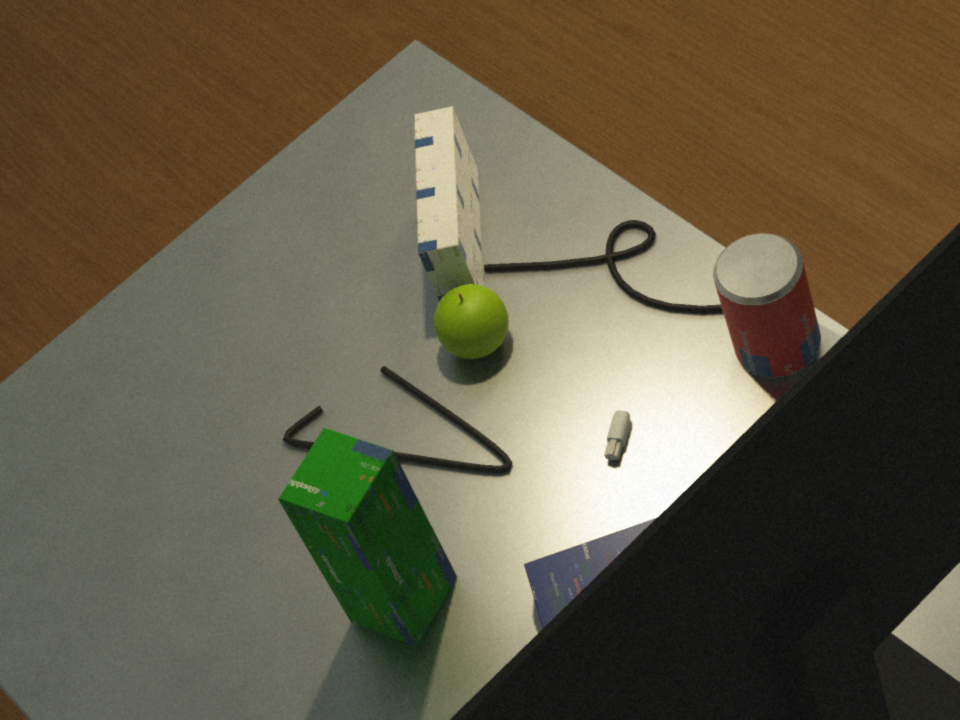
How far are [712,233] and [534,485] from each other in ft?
3.33

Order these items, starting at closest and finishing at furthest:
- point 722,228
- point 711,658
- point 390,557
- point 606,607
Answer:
point 606,607 < point 711,658 < point 390,557 < point 722,228

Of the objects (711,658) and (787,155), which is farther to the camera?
(787,155)

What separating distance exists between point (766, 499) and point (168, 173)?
192.7cm

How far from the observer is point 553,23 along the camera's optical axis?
324.4 cm

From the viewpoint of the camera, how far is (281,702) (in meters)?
1.94

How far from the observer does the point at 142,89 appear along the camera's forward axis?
133.03 inches

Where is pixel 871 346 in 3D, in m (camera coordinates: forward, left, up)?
(1.461, -0.241, 0.008)

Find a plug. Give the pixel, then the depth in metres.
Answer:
(617, 434), 1.996 metres

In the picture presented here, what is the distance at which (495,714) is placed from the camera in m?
1.37

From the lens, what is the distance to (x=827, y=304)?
284.1 centimetres

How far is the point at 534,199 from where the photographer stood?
7.202 ft

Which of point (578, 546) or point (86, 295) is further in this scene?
point (86, 295)

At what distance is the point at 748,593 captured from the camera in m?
1.51

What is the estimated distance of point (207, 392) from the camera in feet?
7.08

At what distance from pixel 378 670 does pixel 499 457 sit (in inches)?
8.53

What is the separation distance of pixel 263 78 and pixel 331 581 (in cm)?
153.8

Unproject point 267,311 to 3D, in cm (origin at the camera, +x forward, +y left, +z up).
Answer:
(219.8, 19.7, 4.5)
